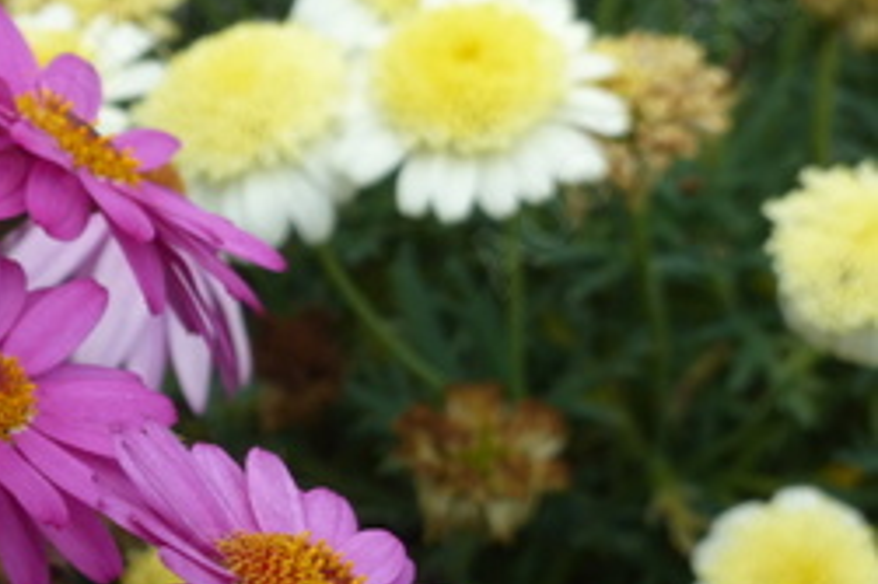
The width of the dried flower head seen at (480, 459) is 24mm.
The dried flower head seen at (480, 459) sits 588mm from the camera.
